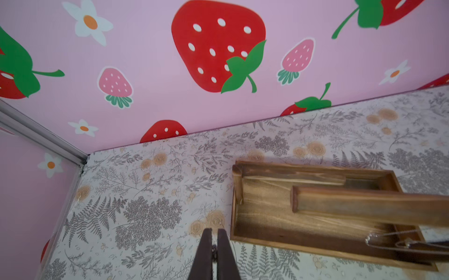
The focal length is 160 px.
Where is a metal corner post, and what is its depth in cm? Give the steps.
Pixel: (41, 136)
Edges: (35, 141), (44, 127)
Span in the image = sqrt((44 - 35)^2 + (141 - 127)^2) = 17 px
Physical span: about 3.8 cm
Distance from the camera = focal length * physical span / span in the image = 160 * 3.8 / 17 = 35.8 cm
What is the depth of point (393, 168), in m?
0.321
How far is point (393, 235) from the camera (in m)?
0.272
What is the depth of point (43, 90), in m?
0.341
